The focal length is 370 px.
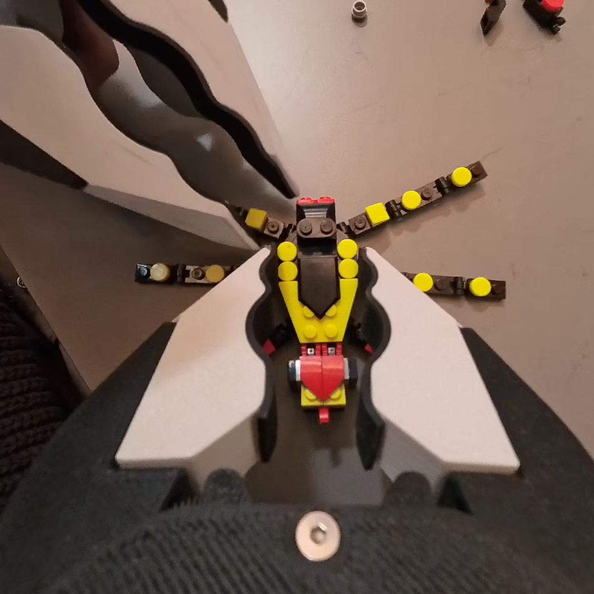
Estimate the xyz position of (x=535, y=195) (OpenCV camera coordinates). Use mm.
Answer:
(110, -47, 160)

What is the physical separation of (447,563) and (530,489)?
0.85 inches

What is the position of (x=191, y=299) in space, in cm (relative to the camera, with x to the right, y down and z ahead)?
(-4.6, 0.1, 16.7)

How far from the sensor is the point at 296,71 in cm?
17.6

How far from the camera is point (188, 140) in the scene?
17.6 cm

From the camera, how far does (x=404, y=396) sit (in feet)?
0.24

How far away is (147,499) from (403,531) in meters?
0.04

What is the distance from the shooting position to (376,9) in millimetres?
177

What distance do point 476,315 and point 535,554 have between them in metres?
0.12

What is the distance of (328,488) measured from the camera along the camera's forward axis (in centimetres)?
15.2

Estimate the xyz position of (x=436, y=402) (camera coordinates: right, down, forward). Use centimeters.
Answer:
(2.8, 2.1, 7.2)

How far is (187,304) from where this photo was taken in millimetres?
166

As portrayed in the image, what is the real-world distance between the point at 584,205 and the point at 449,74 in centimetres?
8.9

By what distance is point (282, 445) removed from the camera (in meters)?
0.15

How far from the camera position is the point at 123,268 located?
171mm

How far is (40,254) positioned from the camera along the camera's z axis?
0.573 ft

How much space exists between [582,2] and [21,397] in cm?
31.1
